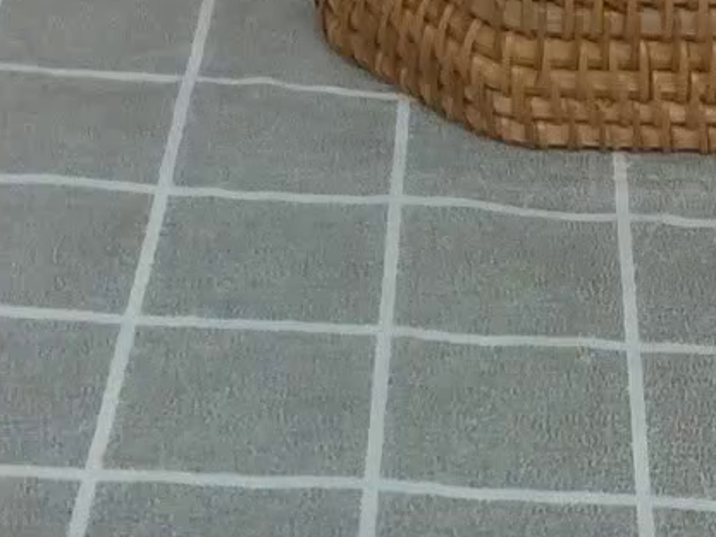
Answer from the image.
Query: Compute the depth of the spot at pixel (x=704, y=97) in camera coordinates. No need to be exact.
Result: 33 cm
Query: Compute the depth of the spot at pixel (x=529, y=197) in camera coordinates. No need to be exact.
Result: 32 cm
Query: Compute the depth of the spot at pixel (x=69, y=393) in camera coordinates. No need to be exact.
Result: 28 cm
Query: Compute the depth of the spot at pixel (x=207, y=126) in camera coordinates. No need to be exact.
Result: 34 cm
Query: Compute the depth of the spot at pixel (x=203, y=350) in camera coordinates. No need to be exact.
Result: 29 cm
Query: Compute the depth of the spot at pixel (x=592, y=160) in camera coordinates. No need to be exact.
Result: 33 cm
